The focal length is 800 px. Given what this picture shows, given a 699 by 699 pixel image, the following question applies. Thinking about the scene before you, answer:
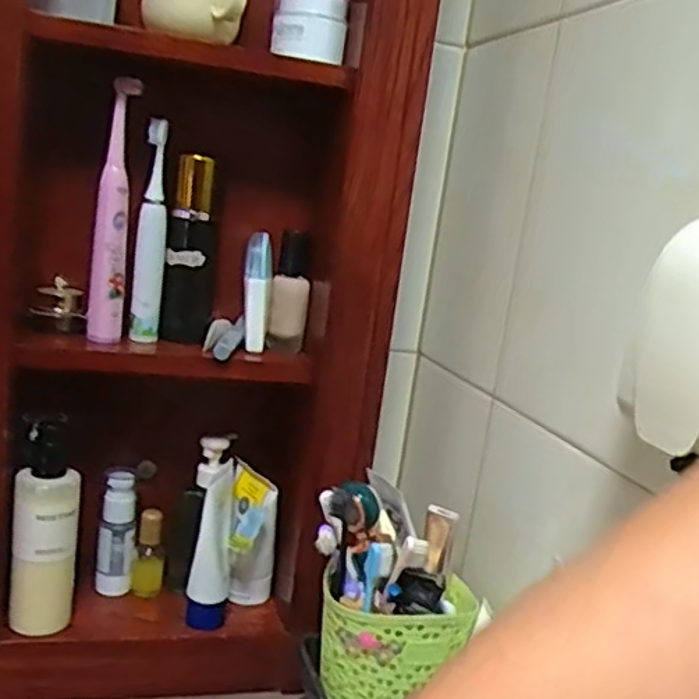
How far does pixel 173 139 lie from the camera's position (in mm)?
672

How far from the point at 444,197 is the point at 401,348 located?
15.7 cm

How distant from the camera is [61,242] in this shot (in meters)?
0.657

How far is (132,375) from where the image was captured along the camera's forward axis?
2.287 ft

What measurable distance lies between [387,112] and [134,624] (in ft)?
1.654

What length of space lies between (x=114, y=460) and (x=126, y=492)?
3.2cm

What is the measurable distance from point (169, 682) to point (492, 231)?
499 millimetres

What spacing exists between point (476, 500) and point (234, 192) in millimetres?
339

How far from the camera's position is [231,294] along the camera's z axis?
2.454 feet

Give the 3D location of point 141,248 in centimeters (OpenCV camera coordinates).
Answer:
(-17.6, -8.5, 67.1)

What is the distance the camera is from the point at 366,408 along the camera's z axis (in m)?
0.691

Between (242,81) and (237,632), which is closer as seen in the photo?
(242,81)

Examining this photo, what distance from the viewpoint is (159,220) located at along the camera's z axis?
0.674 meters

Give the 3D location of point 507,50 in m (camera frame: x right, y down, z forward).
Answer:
(0.135, -0.256, 0.692)

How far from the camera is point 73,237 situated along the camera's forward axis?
2.191ft

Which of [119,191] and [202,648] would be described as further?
[202,648]

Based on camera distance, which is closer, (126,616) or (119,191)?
(119,191)

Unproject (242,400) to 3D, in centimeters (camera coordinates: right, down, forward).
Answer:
(-10.8, 5.2, 80.7)

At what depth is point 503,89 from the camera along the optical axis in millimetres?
700

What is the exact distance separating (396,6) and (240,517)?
46.0cm

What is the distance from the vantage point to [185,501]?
749 millimetres
